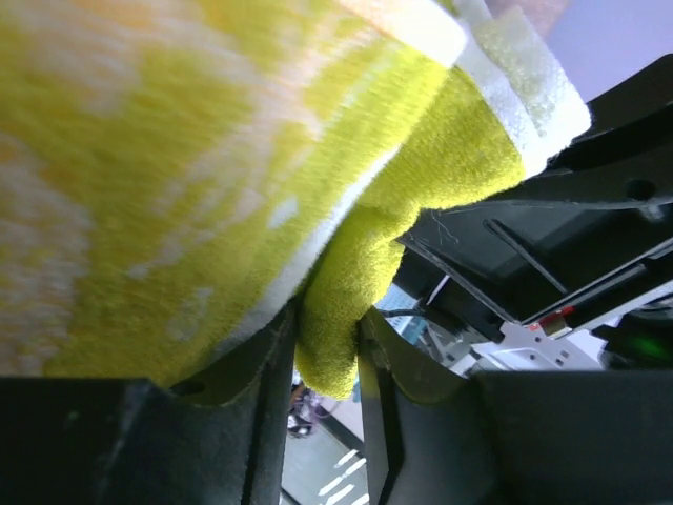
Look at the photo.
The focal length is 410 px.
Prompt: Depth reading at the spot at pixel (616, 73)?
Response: 20.8 inches

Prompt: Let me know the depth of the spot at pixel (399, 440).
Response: 2.5 inches

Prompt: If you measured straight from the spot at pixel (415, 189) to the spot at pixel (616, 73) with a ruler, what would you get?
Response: 22.8 inches

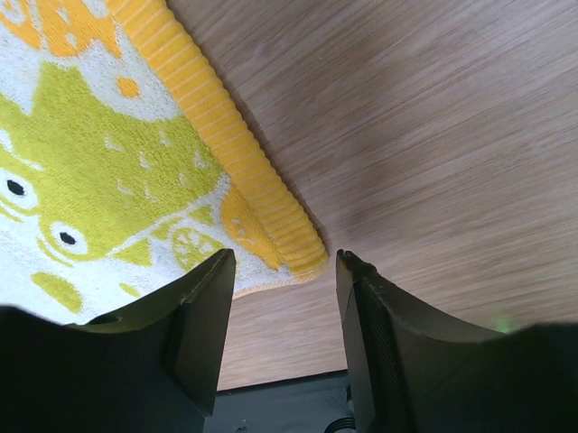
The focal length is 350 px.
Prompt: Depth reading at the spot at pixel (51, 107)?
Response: 5.5 inches

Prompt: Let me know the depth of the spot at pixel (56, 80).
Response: 5.2 inches

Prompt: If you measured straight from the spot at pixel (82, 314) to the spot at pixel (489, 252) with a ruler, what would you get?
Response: 9.3 inches

